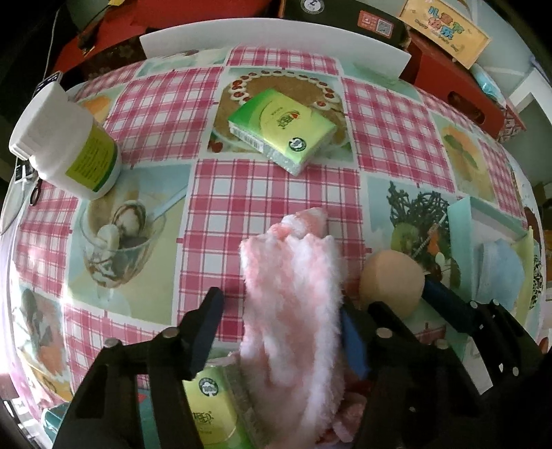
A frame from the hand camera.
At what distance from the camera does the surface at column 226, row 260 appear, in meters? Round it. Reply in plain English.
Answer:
From the lens, the surface at column 226, row 260 is about 0.13 meters away.
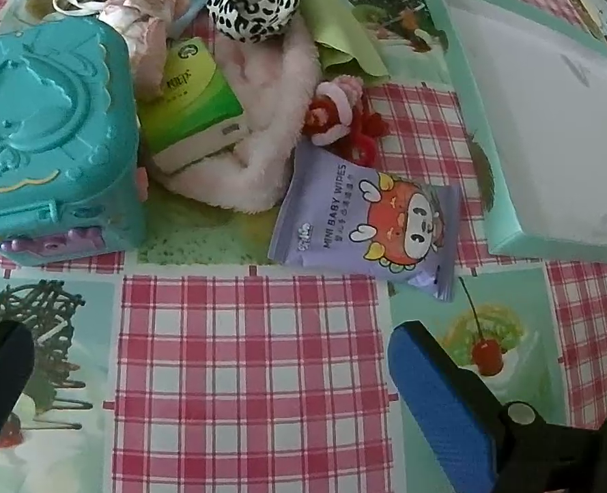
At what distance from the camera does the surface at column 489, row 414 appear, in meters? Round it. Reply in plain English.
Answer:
From the lens, the surface at column 489, row 414 is about 0.08 meters away.
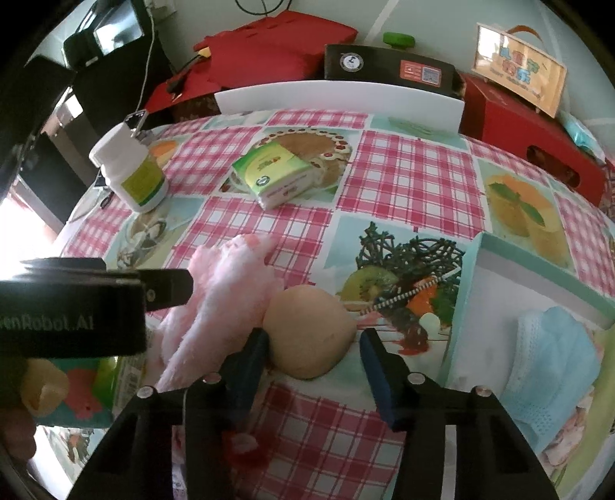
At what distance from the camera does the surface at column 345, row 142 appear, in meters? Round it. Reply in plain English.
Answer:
From the lens, the surface at column 345, row 142 is about 0.21 meters away.
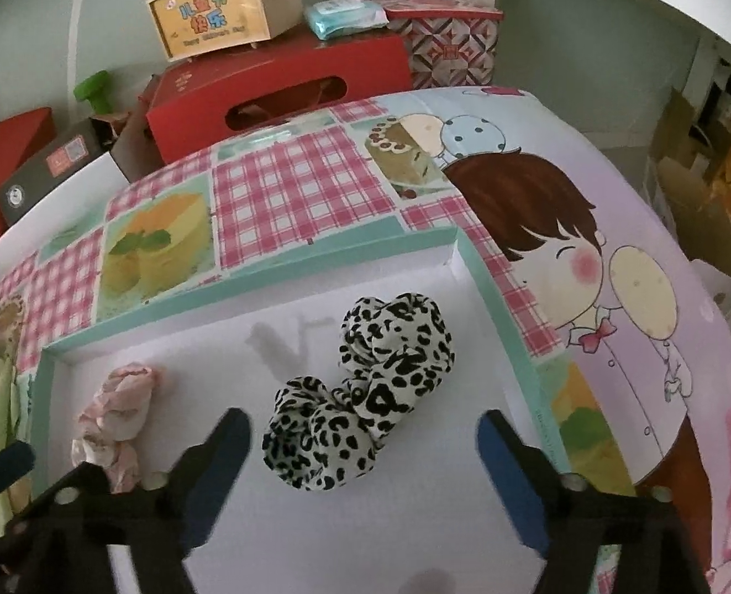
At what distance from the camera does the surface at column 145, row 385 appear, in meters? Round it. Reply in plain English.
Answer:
From the lens, the surface at column 145, row 385 is about 0.15 meters away.
